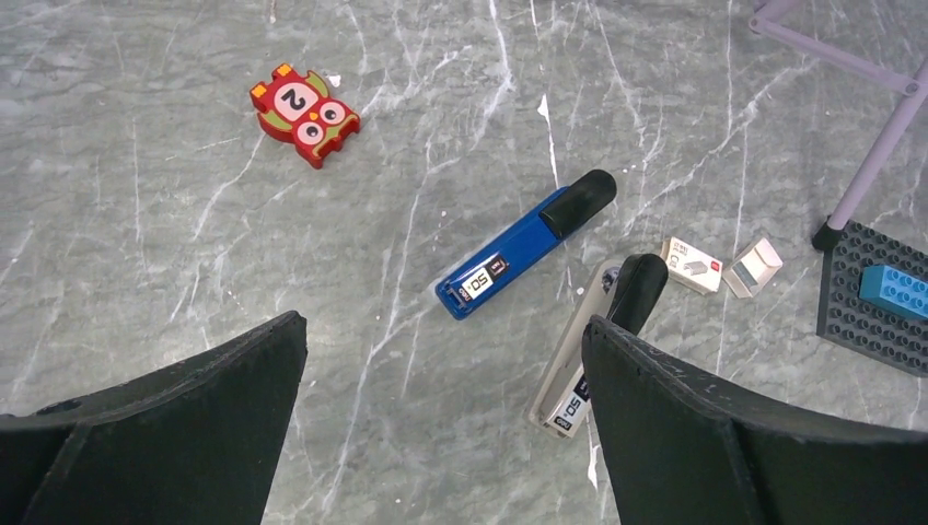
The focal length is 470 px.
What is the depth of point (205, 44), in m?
0.352
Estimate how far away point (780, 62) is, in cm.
50.3
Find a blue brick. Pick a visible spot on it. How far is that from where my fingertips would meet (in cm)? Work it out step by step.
Where the fingertips would meet: pixel (443, 321), depth ≈ 14.9 cm
Blue brick: pixel (894, 290), depth ≈ 43.0 cm
Forward = object depth - fingertip depth = 43.0 - 14.9 = 28.1 cm
Right of the fingertips ≈ 40.4 cm
Down from the fingertips ≈ 0.5 cm
Distance = sqrt(forward^2 + right^2 + down^2) = sqrt(28.1^2 + 40.4^2 + 0.5^2) = 49.2 cm
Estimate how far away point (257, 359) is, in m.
0.113
